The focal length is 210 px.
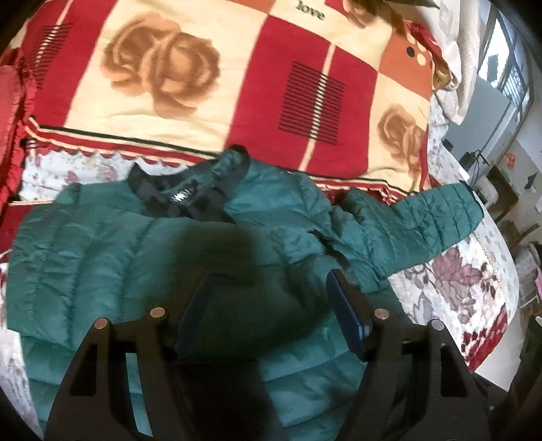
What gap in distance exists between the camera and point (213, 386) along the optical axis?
11.5 cm

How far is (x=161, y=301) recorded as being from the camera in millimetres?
121

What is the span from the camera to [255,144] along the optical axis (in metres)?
0.303

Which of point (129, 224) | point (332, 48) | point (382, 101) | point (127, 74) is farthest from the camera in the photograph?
point (382, 101)

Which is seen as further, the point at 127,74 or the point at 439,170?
the point at 439,170

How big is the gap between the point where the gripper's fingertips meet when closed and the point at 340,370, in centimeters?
11.8

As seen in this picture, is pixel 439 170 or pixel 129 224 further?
pixel 439 170

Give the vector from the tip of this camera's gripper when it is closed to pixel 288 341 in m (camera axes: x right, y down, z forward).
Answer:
(0.017, 0.064, 0.023)

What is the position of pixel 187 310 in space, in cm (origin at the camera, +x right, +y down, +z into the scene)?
(-3.4, 3.7, 7.7)

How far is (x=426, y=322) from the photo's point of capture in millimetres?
229

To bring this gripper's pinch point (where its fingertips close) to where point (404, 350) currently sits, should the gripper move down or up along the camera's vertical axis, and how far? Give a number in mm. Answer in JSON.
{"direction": "down", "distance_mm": 18}

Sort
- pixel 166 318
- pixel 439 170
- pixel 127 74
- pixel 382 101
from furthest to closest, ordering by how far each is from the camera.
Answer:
1. pixel 439 170
2. pixel 382 101
3. pixel 127 74
4. pixel 166 318

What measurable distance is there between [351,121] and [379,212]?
186 mm

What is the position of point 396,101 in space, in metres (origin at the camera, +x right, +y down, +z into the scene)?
(0.295, -0.278, 0.357)

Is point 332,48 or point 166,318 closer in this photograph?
point 166,318

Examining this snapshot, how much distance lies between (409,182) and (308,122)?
29.7cm

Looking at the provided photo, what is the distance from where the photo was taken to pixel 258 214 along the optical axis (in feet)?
0.901

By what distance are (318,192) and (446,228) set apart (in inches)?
12.16

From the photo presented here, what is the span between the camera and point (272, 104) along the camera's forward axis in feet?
0.953

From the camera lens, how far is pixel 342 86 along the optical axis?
318 mm

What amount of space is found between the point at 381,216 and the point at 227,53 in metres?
0.346

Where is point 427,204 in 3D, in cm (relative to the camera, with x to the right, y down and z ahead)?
(35.2, -3.9, 36.4)

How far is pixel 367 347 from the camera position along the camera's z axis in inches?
2.42

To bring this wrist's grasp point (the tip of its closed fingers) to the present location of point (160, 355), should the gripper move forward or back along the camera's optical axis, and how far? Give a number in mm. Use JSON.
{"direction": "back", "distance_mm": 78}

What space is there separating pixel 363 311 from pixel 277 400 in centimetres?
11.5

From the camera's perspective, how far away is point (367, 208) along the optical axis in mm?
290

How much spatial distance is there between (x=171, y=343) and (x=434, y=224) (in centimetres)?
48.4
